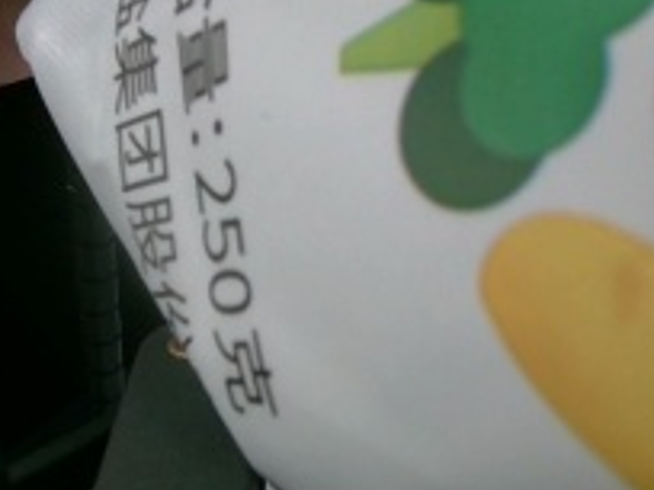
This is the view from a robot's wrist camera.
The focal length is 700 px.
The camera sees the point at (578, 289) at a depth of 4 centimetres.
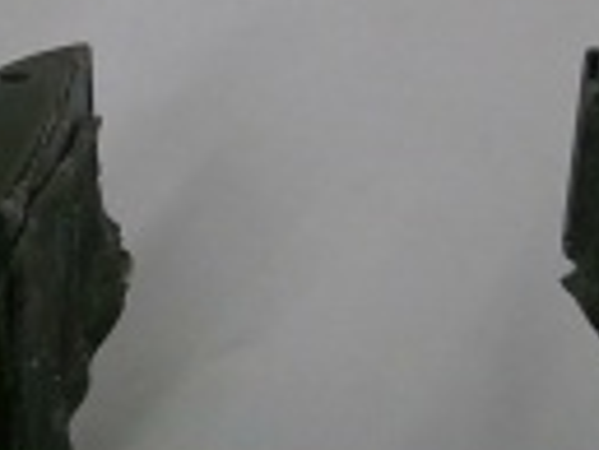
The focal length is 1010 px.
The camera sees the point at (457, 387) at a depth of 15 centimetres.
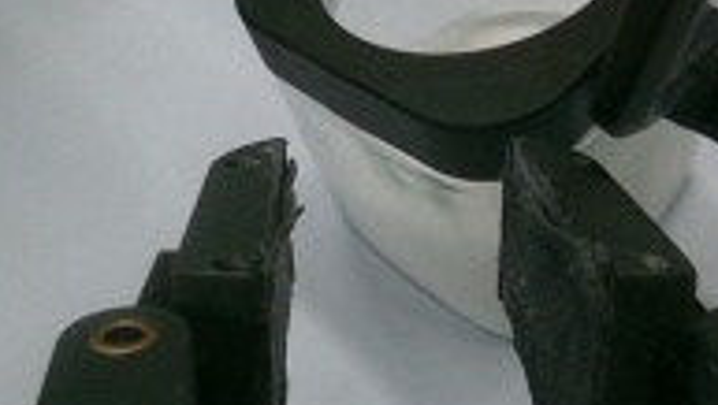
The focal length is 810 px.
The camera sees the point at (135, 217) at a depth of 24 centimetres.
